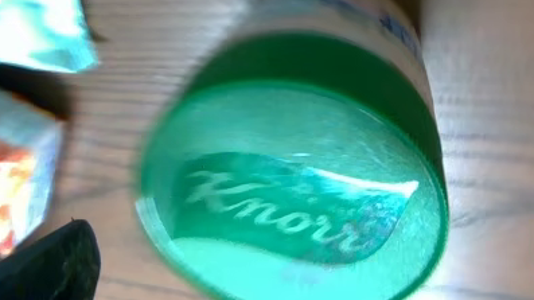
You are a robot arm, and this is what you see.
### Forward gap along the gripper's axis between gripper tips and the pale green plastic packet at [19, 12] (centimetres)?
7.6 cm

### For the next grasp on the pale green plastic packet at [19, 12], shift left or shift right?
Left

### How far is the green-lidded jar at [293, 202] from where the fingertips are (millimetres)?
16 mm

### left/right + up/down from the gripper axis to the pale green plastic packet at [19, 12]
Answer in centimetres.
10.2 cm to the left, then 3.4 cm up

